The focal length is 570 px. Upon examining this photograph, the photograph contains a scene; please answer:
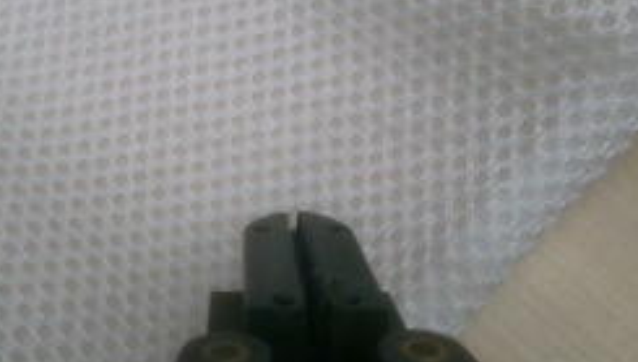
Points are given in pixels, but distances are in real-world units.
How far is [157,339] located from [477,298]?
5.7cm

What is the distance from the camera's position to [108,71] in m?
0.118

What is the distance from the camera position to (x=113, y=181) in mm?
112

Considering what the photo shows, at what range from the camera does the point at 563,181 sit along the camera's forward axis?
0.110m

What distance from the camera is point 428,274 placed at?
9.6 cm

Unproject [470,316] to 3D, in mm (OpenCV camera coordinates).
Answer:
(25, 23, 99)

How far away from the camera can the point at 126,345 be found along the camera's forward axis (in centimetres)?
10.0

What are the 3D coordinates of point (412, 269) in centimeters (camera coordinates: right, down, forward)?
(1.5, 1.5, 9.6)

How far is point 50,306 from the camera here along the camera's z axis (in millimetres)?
102

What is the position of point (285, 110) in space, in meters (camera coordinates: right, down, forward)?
(-0.007, -0.013, 0.106)

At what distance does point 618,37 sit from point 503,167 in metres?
0.036

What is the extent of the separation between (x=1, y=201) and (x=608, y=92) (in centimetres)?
12.1

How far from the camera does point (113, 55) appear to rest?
0.390ft

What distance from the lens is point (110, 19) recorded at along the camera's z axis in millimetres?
120

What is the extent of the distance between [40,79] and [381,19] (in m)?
0.072

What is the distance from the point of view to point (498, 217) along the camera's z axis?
102 mm

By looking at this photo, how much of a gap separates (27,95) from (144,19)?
0.030 m

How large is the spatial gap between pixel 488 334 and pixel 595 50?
0.057 m
